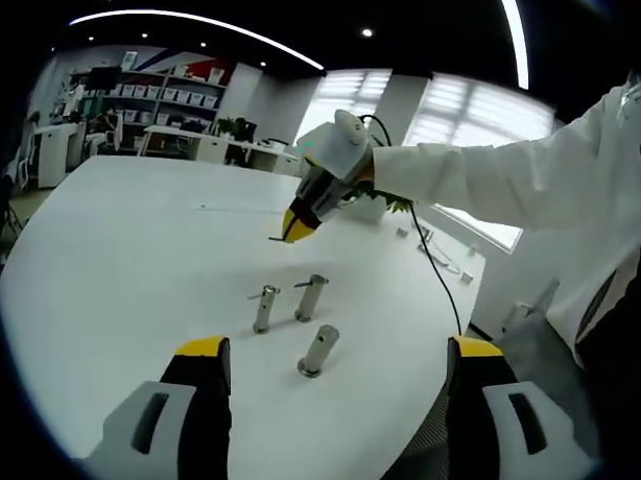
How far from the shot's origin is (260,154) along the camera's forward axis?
3430mm

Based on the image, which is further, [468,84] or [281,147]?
[281,147]

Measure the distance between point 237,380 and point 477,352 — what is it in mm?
197

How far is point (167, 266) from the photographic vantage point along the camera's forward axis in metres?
0.26

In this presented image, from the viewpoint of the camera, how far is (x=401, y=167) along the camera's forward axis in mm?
267

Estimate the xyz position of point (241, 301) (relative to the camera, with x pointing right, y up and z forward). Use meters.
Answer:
(-0.105, -0.080, 0.271)

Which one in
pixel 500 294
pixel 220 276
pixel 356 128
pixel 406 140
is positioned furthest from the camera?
pixel 406 140

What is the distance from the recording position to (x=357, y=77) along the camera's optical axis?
3.04m

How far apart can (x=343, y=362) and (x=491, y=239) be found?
232.3 centimetres

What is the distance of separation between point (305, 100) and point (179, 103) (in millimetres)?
2785

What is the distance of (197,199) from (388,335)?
0.53 meters

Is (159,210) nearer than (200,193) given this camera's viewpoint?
Yes

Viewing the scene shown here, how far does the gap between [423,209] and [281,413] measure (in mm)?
2538

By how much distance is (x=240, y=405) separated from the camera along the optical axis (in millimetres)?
145

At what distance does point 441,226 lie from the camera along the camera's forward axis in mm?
2178

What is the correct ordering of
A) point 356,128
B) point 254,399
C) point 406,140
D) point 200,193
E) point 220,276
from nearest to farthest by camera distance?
point 254,399, point 356,128, point 220,276, point 200,193, point 406,140

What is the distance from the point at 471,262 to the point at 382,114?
2.50 metres

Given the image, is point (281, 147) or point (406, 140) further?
point (281, 147)

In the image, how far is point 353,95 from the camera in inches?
122.45

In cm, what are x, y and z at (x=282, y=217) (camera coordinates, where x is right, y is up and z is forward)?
(-10.7, 6.3, 61.2)

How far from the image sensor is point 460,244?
1.48 meters

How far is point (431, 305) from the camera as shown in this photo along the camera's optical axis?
440 mm

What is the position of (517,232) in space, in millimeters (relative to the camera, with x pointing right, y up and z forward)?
(1990, 94, 1586)
